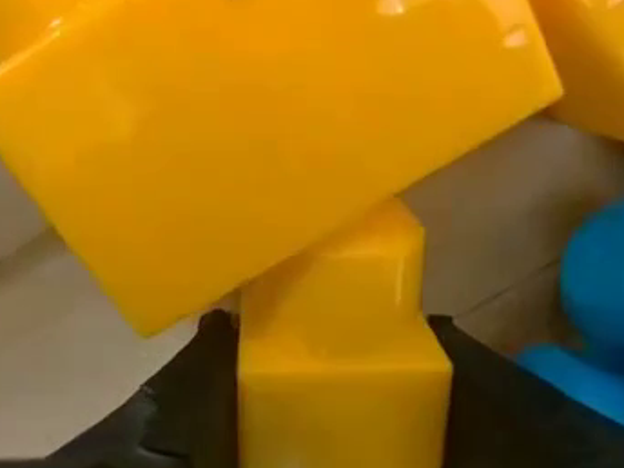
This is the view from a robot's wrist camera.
Q1. point (26, 211) or the yellow block at (262, 107) nearer to camera
Tell me briefly.
A1. I'd say the yellow block at (262, 107).

Q2. Guess how far point (298, 311) is from the lens. Round it. Tell me briefly.
A2. It's about 9 centimetres away.

Q3. Identify whichever of point (17, 341) and point (234, 39) lies farther from the camera. Tell me briefly.
A3. Looks like point (17, 341).

Q4. Which object lies further away from the lens, point (149, 312) or point (494, 245)? Tell me briefly.
A4. Point (494, 245) sits farther back.

